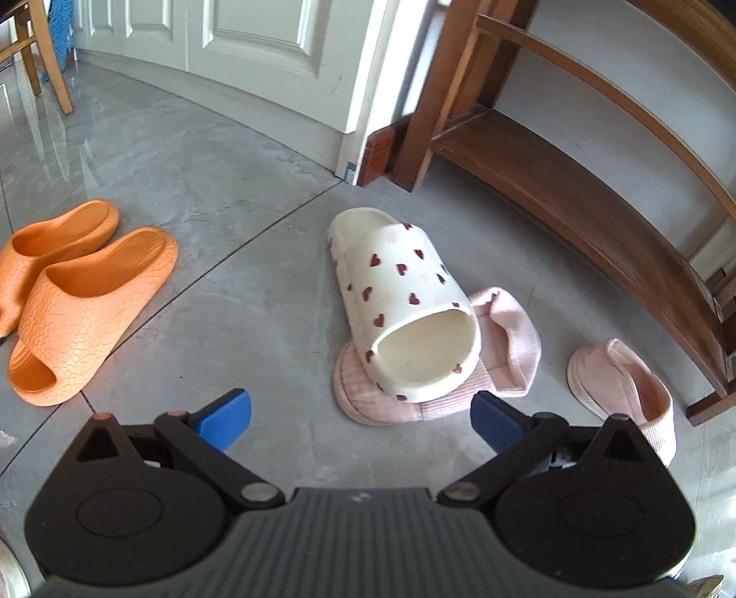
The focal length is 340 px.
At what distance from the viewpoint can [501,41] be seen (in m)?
0.439

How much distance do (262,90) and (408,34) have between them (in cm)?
23.1

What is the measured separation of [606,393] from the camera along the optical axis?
331 millimetres

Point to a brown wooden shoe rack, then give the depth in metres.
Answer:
(552, 184), 0.438 metres

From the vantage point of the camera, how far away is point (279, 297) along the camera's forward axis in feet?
1.146

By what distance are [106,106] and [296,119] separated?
52.7 centimetres

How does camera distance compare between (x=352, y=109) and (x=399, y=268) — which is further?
(x=352, y=109)

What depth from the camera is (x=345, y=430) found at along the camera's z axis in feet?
0.968

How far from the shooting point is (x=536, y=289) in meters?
0.447

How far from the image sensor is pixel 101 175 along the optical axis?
405 mm

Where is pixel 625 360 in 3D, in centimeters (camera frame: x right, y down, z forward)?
(34.1, 6.2, 35.5)

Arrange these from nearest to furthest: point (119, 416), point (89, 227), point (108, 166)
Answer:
1. point (119, 416)
2. point (89, 227)
3. point (108, 166)

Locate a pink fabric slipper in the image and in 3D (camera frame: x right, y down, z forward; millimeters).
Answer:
(501, 341), at (145, 30, 347)

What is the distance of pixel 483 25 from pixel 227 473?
445 mm

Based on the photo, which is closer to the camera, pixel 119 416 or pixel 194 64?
pixel 119 416

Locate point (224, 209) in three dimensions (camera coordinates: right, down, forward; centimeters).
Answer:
(-17.5, -13.0, 40.3)

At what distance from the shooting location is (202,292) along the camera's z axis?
33.2 centimetres

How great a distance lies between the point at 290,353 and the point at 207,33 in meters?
0.536

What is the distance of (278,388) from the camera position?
29.5 centimetres
